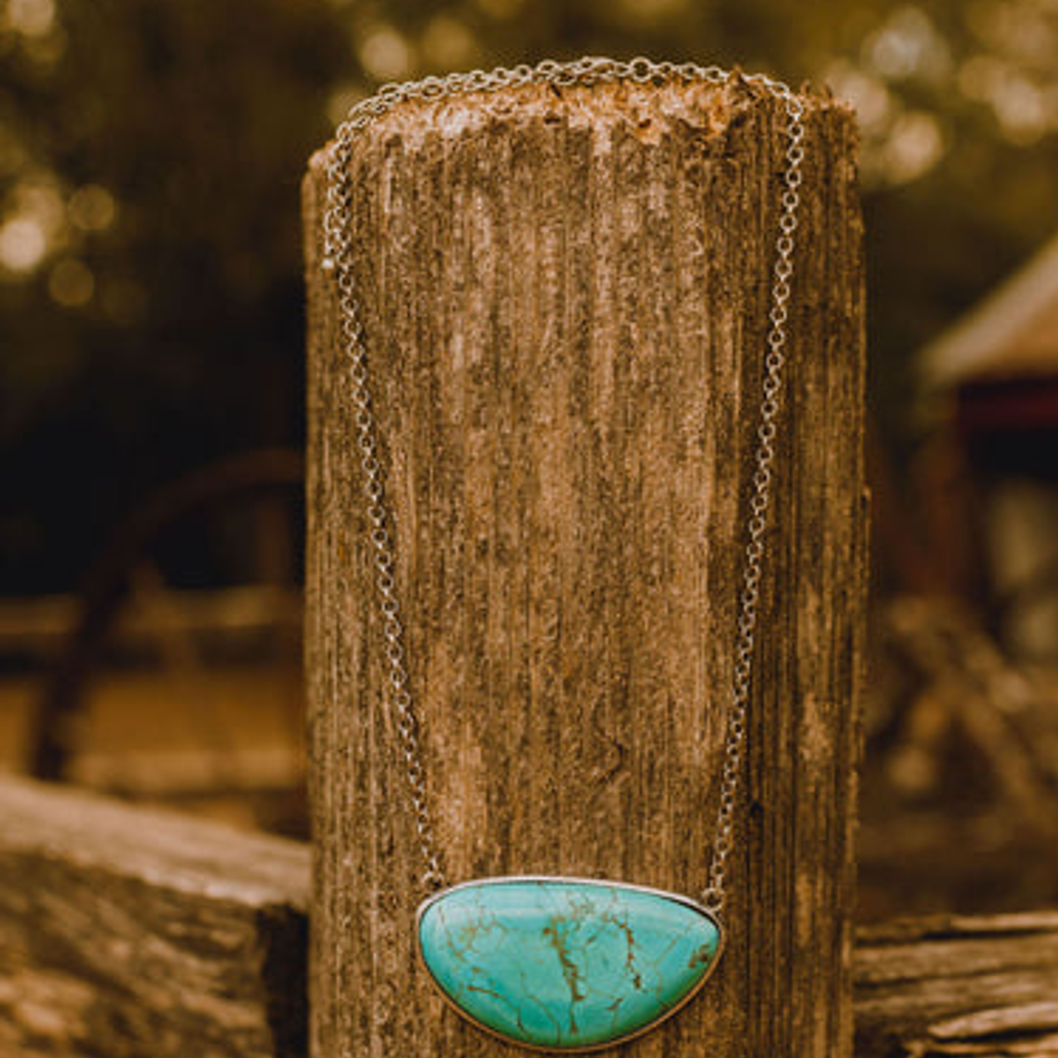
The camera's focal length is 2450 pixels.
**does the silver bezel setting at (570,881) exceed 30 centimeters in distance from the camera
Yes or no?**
yes

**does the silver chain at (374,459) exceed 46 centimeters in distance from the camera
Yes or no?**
yes

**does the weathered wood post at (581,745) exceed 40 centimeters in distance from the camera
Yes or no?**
yes

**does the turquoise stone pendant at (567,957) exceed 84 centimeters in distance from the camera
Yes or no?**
no

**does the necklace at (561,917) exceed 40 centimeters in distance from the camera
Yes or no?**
yes

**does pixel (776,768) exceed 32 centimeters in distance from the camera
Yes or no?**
yes

